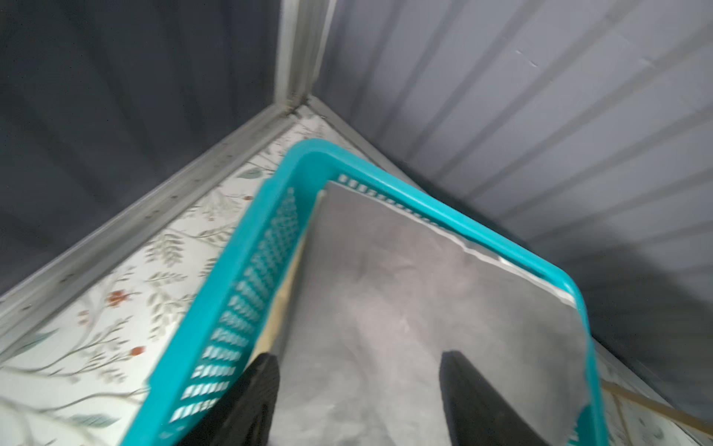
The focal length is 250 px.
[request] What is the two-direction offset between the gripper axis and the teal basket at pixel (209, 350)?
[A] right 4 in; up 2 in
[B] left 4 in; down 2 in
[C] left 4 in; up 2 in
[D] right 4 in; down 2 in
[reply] B
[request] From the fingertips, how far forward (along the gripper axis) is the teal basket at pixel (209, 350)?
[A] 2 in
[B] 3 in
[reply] A
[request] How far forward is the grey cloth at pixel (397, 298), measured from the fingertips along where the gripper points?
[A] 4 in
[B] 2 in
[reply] A
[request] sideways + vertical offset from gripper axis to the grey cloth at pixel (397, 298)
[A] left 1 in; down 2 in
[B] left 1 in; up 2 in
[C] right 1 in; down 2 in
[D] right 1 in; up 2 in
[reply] C
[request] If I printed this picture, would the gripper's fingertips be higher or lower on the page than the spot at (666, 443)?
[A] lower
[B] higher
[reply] B
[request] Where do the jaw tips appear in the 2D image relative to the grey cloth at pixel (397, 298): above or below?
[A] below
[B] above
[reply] A
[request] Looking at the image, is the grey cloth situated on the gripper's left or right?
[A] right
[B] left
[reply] A
